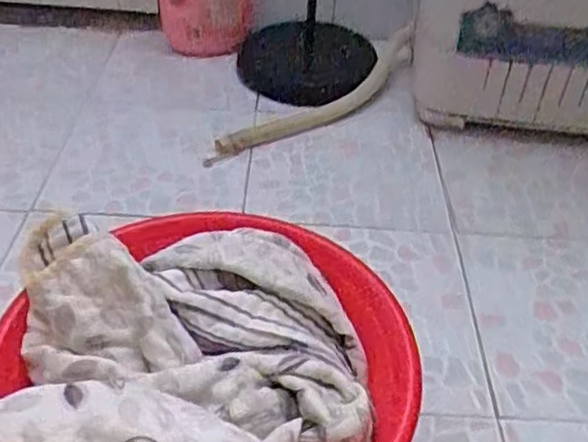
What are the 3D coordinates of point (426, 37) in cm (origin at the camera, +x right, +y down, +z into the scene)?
(22.2, -30.6, 112.8)

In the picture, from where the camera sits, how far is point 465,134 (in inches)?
43.89

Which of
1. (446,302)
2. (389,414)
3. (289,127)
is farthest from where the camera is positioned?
(289,127)

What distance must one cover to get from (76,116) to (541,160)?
2.345 ft

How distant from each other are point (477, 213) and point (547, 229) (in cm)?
9.5

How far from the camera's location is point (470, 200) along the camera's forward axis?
0.98 m

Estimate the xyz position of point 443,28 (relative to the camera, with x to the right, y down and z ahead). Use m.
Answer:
(0.239, -0.308, 1.079)

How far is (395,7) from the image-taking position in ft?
3.60

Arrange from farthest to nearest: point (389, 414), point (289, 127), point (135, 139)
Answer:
point (289, 127), point (135, 139), point (389, 414)

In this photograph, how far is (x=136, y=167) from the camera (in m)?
0.96

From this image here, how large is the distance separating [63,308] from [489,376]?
454mm

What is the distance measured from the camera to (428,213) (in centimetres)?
94.5

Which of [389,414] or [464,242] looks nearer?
[389,414]

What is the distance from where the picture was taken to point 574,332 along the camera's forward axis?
2.628ft

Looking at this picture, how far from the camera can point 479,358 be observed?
2.523 ft

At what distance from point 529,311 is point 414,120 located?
1.378 feet

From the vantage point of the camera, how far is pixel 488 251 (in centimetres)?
90.3

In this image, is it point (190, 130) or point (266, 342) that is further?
point (190, 130)

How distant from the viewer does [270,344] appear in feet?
2.03

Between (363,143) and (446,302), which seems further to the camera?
(363,143)

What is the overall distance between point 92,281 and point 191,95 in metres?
0.52

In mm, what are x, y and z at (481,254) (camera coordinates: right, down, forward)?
(249, 44, 900)

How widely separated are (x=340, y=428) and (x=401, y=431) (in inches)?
2.05
